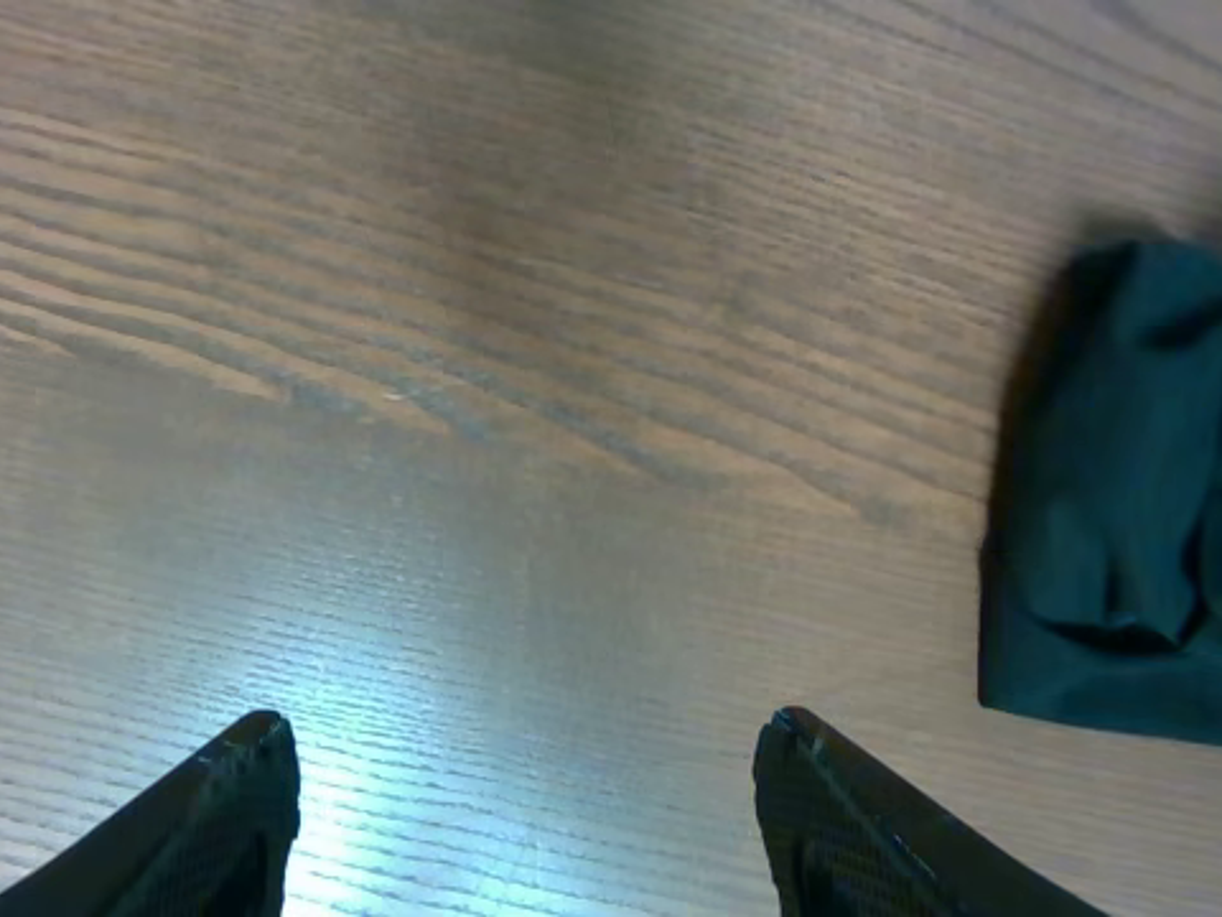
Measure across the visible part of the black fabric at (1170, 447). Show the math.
Actual size ≈ 19.1 cm
Edges: (1158, 734), (1180, 246)
Apparent size = √((1180 - 1158)² + (734 - 246)²) = 488 px
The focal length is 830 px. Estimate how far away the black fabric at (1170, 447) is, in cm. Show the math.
Distance = focal length · actual size / apparent size = 830 · 19.1 / 488 = 32.5 cm
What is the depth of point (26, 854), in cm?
28.6
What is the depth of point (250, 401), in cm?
29.7
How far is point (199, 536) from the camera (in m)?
0.294
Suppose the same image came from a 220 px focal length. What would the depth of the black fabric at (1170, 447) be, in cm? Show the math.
Distance = focal length · actual size / apparent size = 220 · 19.1 / 488 = 8.6 cm
